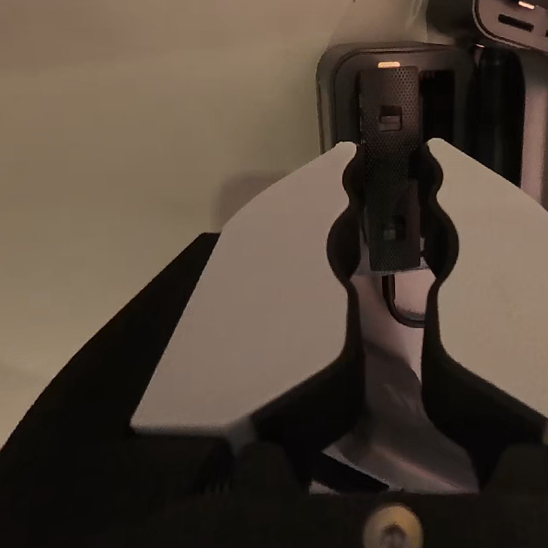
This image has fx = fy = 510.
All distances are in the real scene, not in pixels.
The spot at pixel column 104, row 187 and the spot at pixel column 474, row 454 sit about 17.2 cm from each other.
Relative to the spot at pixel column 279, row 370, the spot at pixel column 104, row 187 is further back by 13.3 cm.
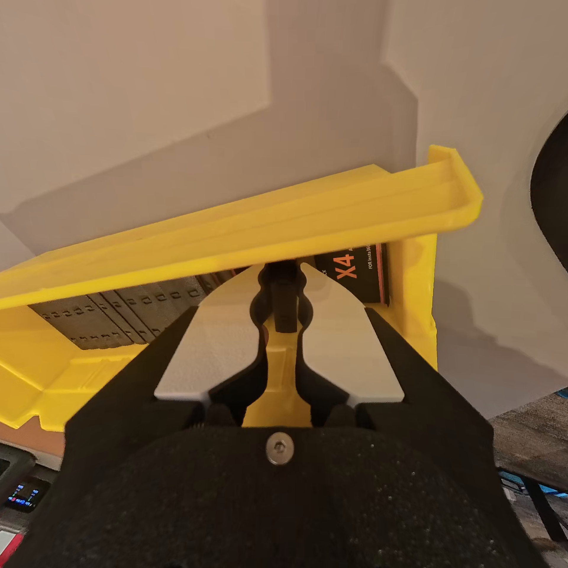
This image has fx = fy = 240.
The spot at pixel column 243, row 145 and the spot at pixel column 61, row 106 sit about 10.6 cm from each other.
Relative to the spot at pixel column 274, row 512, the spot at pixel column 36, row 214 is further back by 14.3 cm.
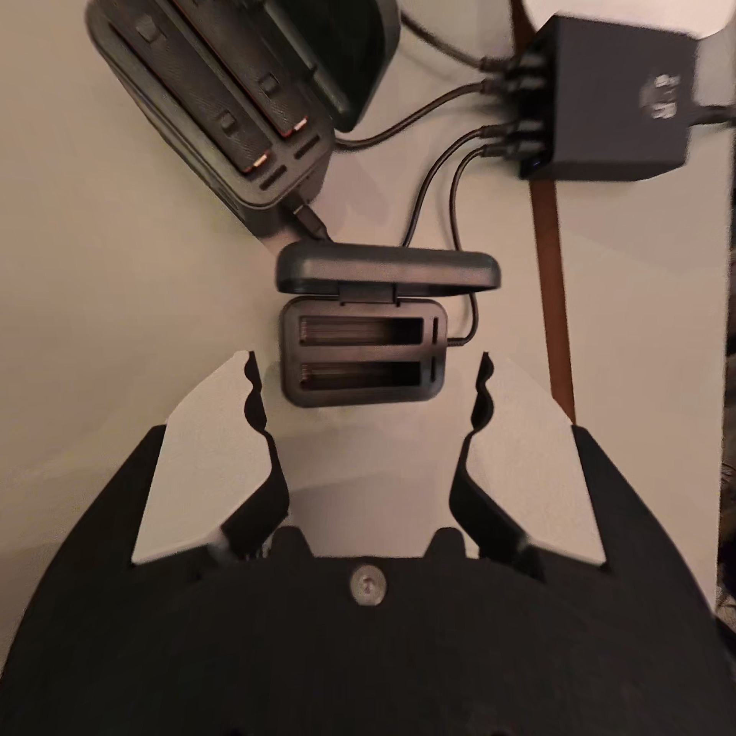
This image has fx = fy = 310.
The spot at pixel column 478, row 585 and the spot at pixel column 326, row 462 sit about 15.3 cm from each other.
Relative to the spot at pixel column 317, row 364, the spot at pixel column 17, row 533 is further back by 2.2 cm.
